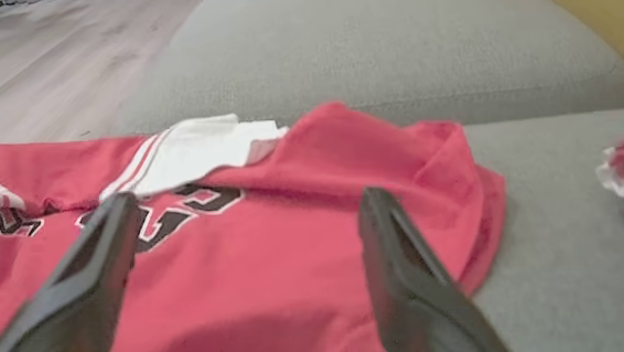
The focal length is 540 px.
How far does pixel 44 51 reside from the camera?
7.342 feet

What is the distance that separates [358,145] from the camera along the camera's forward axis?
1.028 ft

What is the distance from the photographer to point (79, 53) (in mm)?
2111

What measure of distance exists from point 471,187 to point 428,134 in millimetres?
52

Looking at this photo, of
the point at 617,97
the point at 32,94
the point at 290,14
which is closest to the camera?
the point at 617,97

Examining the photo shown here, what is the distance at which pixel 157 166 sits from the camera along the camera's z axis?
0.37m

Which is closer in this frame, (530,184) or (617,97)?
(530,184)

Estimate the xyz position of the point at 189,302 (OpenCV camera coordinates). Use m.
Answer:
(-0.056, 0.058, 0.244)

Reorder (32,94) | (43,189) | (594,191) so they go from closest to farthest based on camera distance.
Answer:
1. (594,191)
2. (43,189)
3. (32,94)

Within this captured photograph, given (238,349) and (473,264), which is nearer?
(238,349)

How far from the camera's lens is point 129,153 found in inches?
15.25

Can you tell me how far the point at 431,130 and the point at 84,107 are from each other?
1461 mm

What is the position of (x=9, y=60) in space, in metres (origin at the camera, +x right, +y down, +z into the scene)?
(-1.303, -0.500, 2.192)

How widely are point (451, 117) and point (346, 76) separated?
0.11 metres

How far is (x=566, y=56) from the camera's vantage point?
1.850 feet

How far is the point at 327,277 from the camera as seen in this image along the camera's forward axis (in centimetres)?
24.2

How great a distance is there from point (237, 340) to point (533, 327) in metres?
0.12

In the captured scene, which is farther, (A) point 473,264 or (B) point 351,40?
(B) point 351,40

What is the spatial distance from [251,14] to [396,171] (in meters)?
0.52

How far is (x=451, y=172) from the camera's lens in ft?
0.95

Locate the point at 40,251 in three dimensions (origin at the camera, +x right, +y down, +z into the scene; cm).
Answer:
(-14.3, 4.0, 27.2)

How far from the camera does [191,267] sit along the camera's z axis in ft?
0.87

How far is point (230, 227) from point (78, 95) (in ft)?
5.19
